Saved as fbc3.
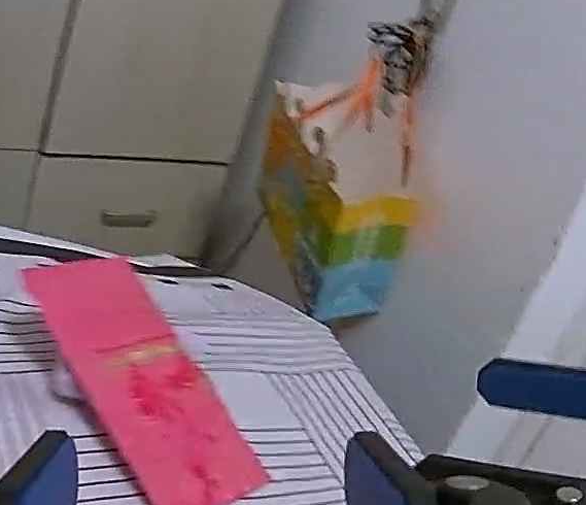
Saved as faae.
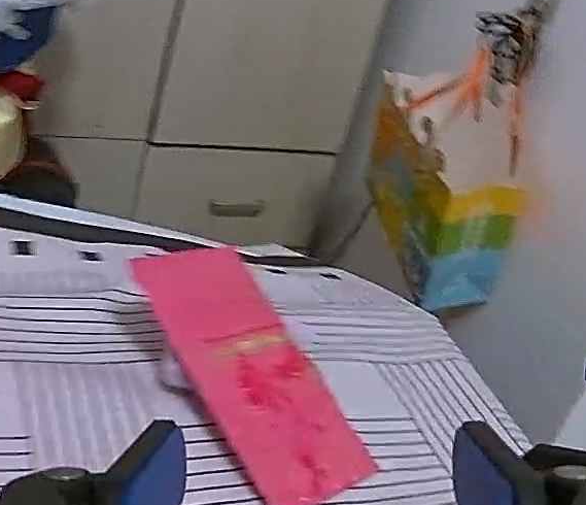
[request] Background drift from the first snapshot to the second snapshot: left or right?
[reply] right
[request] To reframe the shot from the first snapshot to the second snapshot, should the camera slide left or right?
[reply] left
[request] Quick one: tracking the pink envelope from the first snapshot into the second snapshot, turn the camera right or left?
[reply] right
